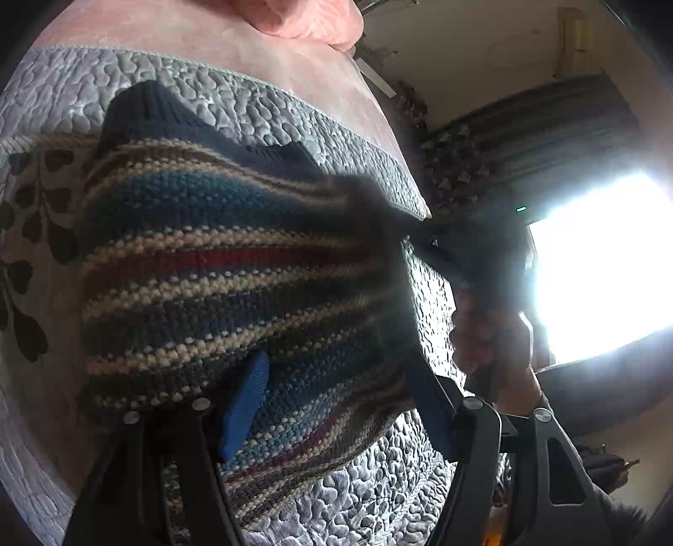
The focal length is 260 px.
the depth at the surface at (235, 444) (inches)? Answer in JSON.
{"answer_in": 2.7}

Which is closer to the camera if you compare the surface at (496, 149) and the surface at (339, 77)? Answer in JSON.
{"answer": "surface at (339, 77)"}

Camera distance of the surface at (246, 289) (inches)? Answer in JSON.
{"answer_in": 4.7}

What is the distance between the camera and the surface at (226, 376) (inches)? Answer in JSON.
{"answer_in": 3.9}

